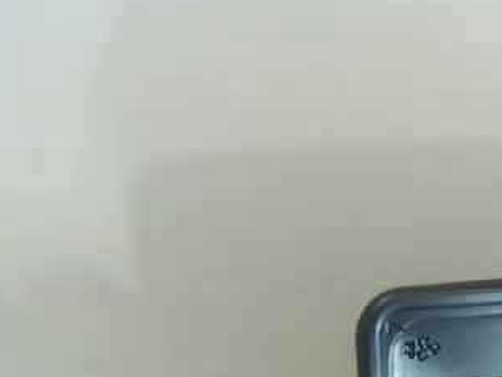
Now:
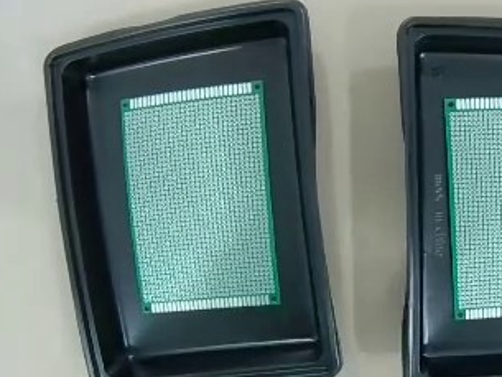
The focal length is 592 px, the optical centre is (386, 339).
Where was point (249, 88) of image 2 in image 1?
out of view
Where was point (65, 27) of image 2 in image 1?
out of view
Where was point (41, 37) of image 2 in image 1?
out of view
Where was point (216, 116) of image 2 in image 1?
out of view
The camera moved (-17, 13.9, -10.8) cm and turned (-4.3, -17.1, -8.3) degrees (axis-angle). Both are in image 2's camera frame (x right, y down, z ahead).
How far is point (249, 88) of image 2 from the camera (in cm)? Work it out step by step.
Same point in image 1: out of view, so can't triangulate
Depth ~ 28.1 cm
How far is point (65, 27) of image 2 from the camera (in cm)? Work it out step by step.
Same point in image 1: out of view, so can't triangulate
Depth ~ 26.5 cm
